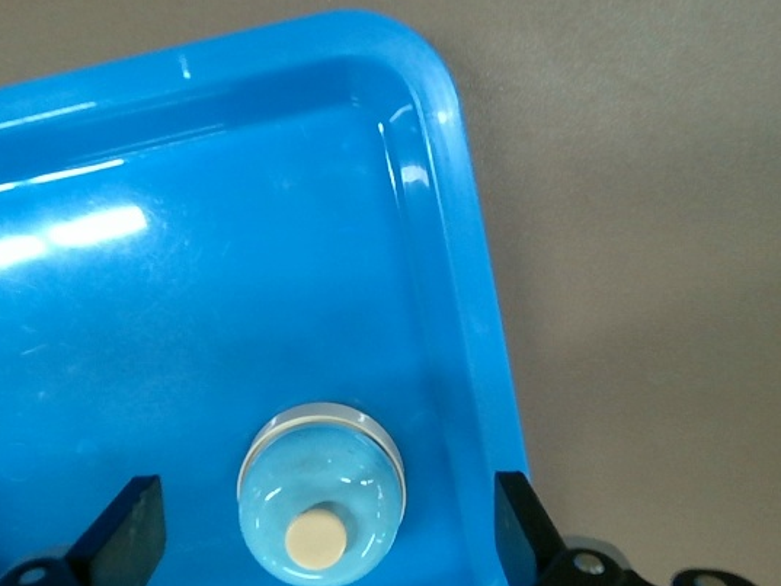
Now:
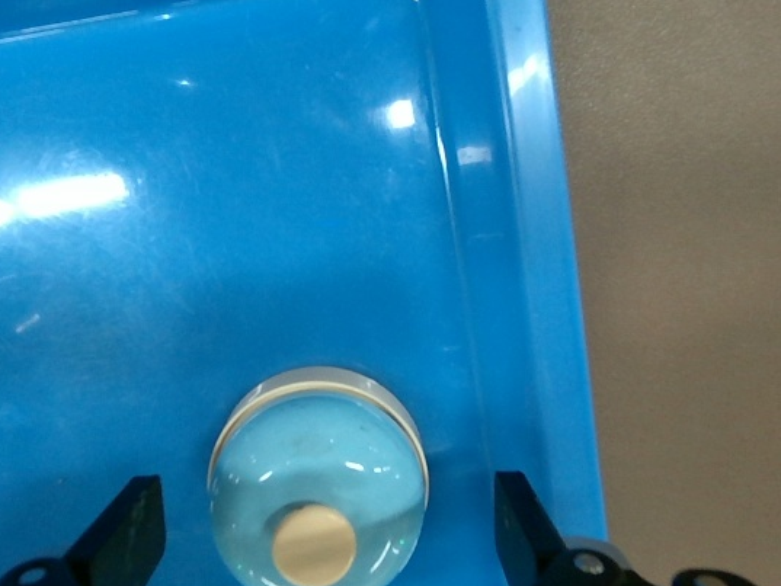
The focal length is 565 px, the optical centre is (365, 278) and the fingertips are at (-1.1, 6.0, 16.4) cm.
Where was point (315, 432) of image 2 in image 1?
[316, 454]
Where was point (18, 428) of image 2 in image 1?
[89, 454]
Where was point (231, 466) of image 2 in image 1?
[255, 482]
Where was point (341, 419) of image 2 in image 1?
[335, 444]
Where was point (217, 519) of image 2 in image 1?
[246, 523]
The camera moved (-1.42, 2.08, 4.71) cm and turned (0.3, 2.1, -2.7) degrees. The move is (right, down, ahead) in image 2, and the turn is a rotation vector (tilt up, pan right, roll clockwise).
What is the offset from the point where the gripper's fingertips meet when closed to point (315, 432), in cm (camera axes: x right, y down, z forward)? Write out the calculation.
Match in image 1: (316, 454)
Lens distortion: small
Without the rotation = (316, 454) rotated by (-0.3, -2.1, 2.7) degrees = (287, 455)
Parallax in x = 287 - 315 = -28 px
Pixels from centre = 287 - 365 = -78 px
Depth = (focal length * move right - pixels from centre * move ahead) / parallax = (565 * (-1.42) - (-78) * 4.71) / (-28) = (-802.3 - (-367.38)) / (-28) = -434.92 / (-28) = 15.5 cm
Right of the camera = (x - centre x) * depth / focal length = (315 - 365) * 15.5 / 565 = -1.4 cm
Down from the camera = (y - centre y) * depth / focal length = (432 - 278) * 15.5 / 565 = 4.2 cm
From the fingertips = (right, down, depth) - fingertips = (-1.4, 4.2, 15.5) - (-1.1, 6.0, 16.4) = (-0.3, -1.8, -0.9) cm
Would the fingertips close on that exact spot? no
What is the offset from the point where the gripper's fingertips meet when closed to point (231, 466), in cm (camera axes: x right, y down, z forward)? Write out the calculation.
Match in image 1: (255, 482)
Lens distortion: small
Without the rotation = (255, 482) rotated by (-0.3, -2.1, 2.7) degrees = (223, 481)
Parallax in y = 481 - 466 = 15 px
Pixels from centre = 481 - 278 = 203 px
Depth = (focal length * move down - pixels from centre * move ahead) / parallax = (565 * 2.08 - 203 * 4.71) / 15 = (1175.2 - 956.13) / 15 = 219.07 / 15 = 14.6 cm
Right of the camera = (x - centre x) * depth / focal length = (231 - 365) * 14.6 / 565 = -3.5 cm
Down from the camera = (y - centre y) * depth / focal length = (466 - 278) * 14.6 / 565 = 4.9 cm
From the fingertips = (right, down, depth) - fingertips = (-3.5, 4.9, 14.6) - (-1.1, 6.0, 16.4) = (-2.4, -1.1, -1.8) cm
Would the fingertips close on that exact spot? maybe
